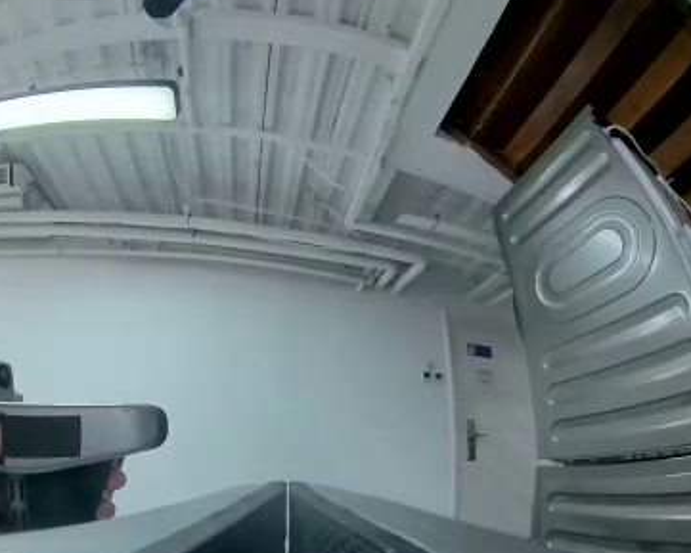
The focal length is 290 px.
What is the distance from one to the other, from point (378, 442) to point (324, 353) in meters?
0.753

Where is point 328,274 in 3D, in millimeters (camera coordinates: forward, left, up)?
(2311, 134, 18)

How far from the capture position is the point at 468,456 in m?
1.945

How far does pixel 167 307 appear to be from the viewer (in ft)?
6.170

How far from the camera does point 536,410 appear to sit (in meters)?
0.660

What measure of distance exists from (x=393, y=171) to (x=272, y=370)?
58.13 inches

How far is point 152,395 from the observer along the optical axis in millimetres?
1518

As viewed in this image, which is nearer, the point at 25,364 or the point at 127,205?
the point at 25,364

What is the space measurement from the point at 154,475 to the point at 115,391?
2.063 ft

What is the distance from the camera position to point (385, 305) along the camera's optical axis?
2.449 m

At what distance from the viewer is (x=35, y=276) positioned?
5.409ft

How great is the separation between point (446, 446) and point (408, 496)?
0.488 metres

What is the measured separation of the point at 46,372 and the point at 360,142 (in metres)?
2.646

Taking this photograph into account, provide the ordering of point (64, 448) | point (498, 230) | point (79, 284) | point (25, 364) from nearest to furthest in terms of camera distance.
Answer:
point (64, 448)
point (498, 230)
point (25, 364)
point (79, 284)

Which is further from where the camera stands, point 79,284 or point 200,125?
point 79,284

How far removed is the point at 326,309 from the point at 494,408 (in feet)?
5.514

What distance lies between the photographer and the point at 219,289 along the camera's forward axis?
2081 millimetres

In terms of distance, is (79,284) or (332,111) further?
(79,284)

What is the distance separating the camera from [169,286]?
1.975 meters

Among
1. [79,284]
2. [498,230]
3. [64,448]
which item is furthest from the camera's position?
[79,284]

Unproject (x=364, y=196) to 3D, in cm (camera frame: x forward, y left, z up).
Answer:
(174.6, -11.7, 47.4)

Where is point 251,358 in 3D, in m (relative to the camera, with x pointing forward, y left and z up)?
(1.870, 0.645, -0.560)

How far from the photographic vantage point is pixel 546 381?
0.664 m
